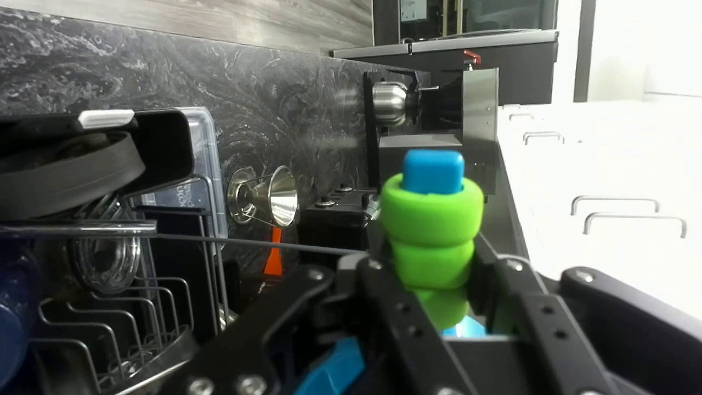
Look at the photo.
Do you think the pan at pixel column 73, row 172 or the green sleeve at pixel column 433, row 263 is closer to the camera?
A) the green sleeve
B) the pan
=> A
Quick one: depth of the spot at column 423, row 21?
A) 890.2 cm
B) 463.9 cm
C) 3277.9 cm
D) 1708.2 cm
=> B
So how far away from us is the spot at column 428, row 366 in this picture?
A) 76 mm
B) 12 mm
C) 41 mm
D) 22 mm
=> A
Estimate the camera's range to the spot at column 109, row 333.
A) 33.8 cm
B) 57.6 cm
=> A
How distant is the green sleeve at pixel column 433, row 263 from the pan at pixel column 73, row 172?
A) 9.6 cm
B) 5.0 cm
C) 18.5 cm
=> C
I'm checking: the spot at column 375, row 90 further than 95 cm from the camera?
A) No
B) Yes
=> B
